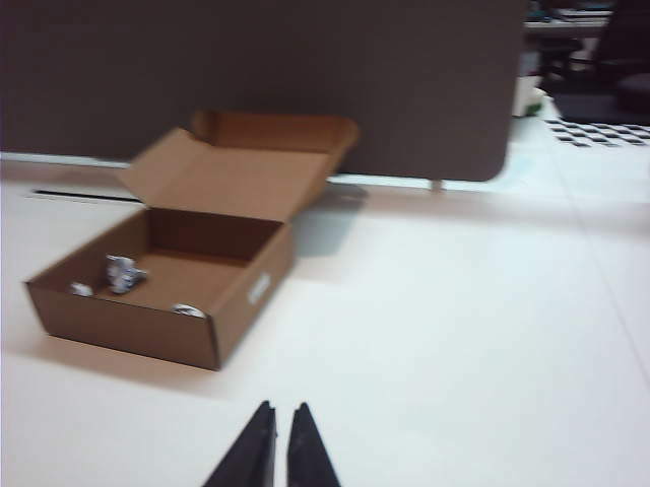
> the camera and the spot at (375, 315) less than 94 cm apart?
Yes
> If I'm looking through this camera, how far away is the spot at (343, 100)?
72.2 cm
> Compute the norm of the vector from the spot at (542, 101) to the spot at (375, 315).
92.4 cm
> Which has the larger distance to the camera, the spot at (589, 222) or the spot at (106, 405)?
The spot at (589, 222)
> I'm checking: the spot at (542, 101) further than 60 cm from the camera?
Yes
